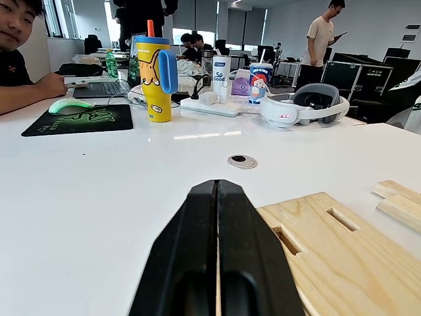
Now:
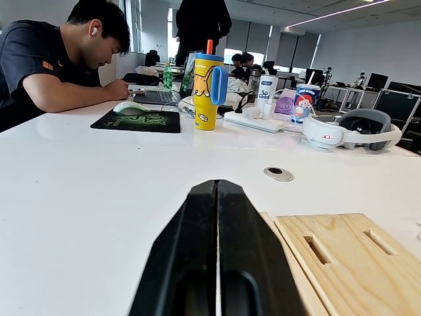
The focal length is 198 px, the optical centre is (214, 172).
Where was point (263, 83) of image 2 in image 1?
[216, 65]
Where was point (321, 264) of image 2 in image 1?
[292, 255]
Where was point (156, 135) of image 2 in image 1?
[105, 135]
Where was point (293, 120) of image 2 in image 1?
[250, 101]
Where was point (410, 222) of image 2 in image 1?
[365, 191]
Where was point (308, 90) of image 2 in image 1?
[261, 69]
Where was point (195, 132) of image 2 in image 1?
[150, 126]
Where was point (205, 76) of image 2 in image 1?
[151, 62]
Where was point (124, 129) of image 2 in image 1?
[65, 132]
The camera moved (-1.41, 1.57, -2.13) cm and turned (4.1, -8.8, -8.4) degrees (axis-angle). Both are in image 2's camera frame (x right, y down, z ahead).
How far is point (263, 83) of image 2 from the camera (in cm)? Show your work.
In image 1: (216, 65)
Lens distortion: small
Without the rotation = (216, 65) rotated by (-4.1, 8.8, 8.4) degrees = (260, 84)
Shift in x = 260 − 263 = -3 px, too small to triangulate
Depth ≈ 95.6 cm
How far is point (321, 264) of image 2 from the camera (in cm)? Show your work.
In image 1: (292, 255)
Lens distortion: small
Without the rotation = (292, 255) rotated by (-4.1, 8.8, 8.4) degrees = (317, 293)
Shift in y = 293 − 264 = 29 px
Pixels from centre = 293 − 172 = 121 px
Depth = (focal length × move down − pixels from centre × move ahead) ÷ shift = (198 × 1.57 − 121 × (-2.13)) ÷ 29 = (310.86 − (-257.73)) ÷ 29 = 568.59 ÷ 29 = 19.6 cm
